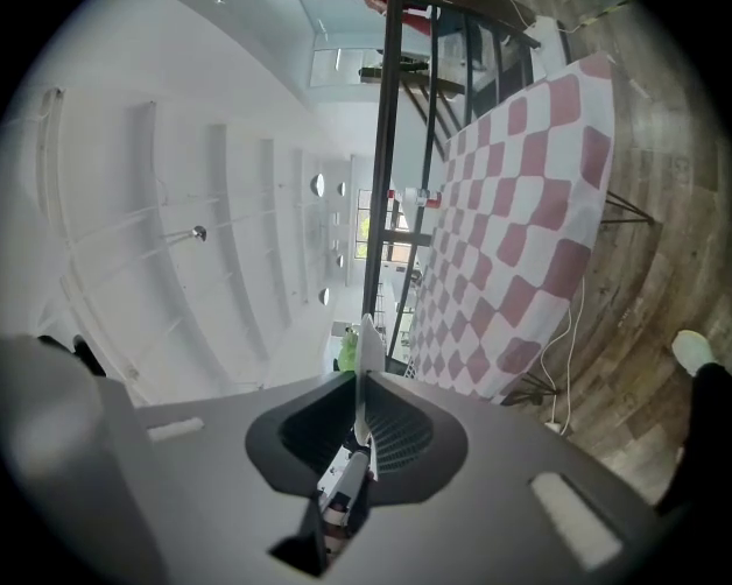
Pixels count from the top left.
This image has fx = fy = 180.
<question>Let me know the depth of pixel (219, 329). Tell me briefly.</question>
<answer>I'd say 111.9 inches.</answer>
<question>Tell me how far into the scene pixel (481, 161) sits, measured from the camera. Tell me briefly.</question>
<answer>I'd say 14.4 inches.</answer>
<question>How far does pixel (430, 235) lie from the point of view of this shot? Tell me briefly.</question>
<answer>About 34.3 inches from the camera.</answer>
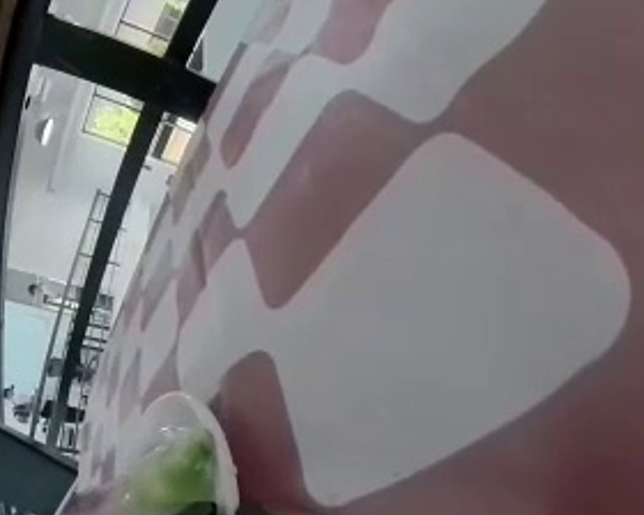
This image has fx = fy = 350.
<question>Let me know the depth of pixel (507, 231). Tell me briefly.</question>
<answer>I'd say 3.0 inches.</answer>
<question>Tell me how far into the scene pixel (265, 93) sits, measured from the camera. Tell me briefly.</question>
<answer>I'd say 9.1 inches.</answer>
<question>How far does pixel (307, 113) lie from the point of view of this shot? Tell me briefly.</question>
<answer>About 6.8 inches from the camera.</answer>
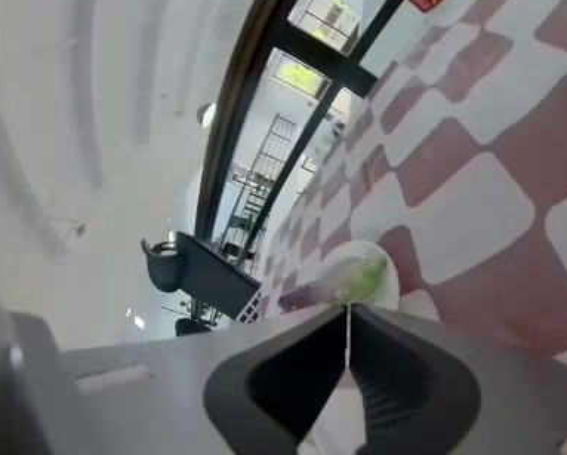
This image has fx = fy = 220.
<question>Let me know the depth of pixel (342, 79). Tell me briefly.</question>
<answer>I'd say 17.4 inches.</answer>
<question>Tell me how far into the scene pixel (462, 89) sits, measured from the camera. Tell me briefly.</question>
<answer>I'd say 5.6 inches.</answer>
<question>How far does pixel (437, 46) lie from the point of view of this shot? Tell me briefly.</question>
<answer>About 7.6 inches from the camera.</answer>
